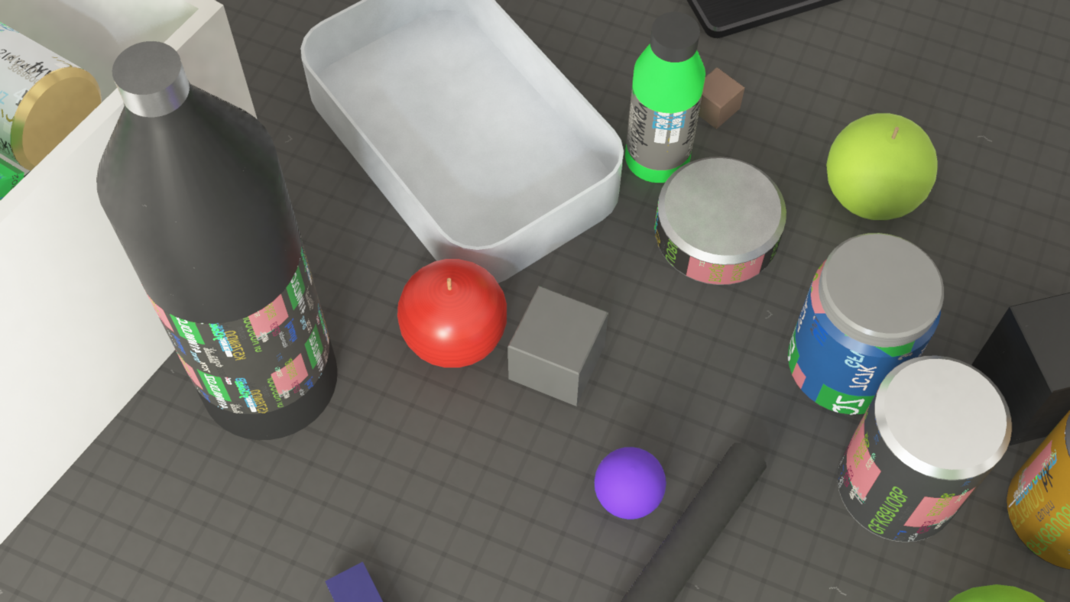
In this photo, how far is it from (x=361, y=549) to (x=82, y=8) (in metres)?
0.370

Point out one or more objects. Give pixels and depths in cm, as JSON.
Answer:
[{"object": "block", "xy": [720, 98], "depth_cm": 93.0}, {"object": "tray", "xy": [464, 127], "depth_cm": 94.5}]

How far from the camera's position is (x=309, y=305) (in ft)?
2.464

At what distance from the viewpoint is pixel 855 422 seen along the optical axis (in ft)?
2.749

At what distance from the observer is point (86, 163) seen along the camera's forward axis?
2.243 ft

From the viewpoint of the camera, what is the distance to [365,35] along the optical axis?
0.972m

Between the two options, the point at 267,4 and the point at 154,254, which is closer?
the point at 154,254

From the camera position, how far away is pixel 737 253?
85.7 cm

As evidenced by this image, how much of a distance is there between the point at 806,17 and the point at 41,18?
544 mm

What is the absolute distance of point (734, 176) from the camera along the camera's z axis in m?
0.887

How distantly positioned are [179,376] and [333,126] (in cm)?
21.1

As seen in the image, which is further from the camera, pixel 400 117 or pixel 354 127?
pixel 400 117

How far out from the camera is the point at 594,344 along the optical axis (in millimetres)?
818

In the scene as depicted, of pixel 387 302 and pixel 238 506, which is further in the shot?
pixel 387 302

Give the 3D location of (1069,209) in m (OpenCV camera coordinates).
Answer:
(0.370, -0.063, 0.916)

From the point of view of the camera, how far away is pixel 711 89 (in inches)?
36.76

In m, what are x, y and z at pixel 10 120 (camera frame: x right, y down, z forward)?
(-0.290, -0.100, 0.732)

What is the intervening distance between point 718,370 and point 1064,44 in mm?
387
